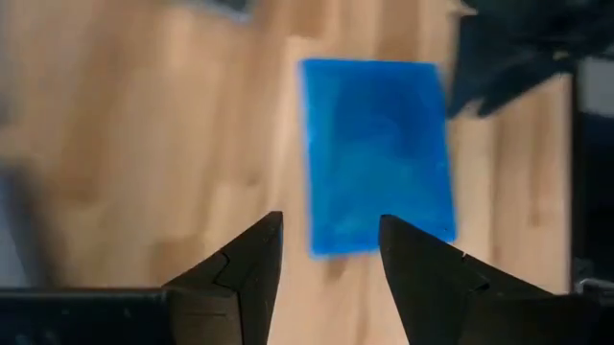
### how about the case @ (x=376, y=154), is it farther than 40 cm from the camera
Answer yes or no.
No.

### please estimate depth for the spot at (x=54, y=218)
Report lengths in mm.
~242 mm.

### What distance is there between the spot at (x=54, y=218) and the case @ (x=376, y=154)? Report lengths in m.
~0.28 m.

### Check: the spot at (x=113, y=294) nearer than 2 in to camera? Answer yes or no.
Yes.

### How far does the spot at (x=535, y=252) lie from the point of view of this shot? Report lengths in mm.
~319 mm.

